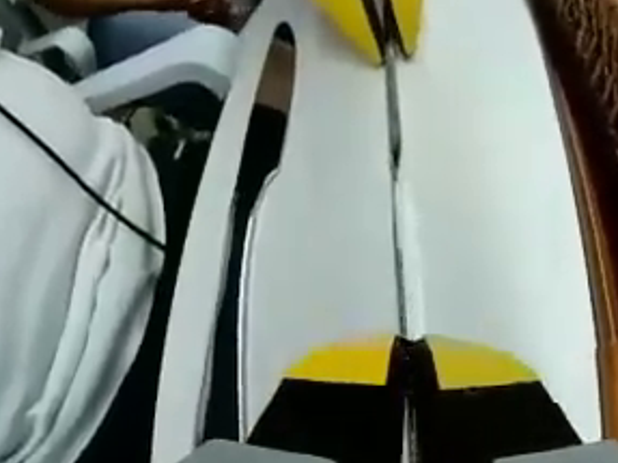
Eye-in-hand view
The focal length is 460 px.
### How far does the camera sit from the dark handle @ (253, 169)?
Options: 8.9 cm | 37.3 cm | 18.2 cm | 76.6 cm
18.2 cm

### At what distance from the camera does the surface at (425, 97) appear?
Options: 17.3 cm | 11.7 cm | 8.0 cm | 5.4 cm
17.3 cm

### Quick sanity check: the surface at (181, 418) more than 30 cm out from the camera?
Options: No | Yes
No

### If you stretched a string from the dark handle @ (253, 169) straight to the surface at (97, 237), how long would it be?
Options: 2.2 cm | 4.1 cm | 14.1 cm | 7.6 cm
14.1 cm

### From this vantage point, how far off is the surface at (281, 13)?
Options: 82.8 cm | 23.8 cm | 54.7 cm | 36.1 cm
23.8 cm

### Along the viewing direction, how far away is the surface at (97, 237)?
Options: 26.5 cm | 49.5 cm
26.5 cm

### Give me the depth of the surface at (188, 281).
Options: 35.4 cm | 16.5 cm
16.5 cm

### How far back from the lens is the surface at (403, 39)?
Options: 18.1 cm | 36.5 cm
18.1 cm

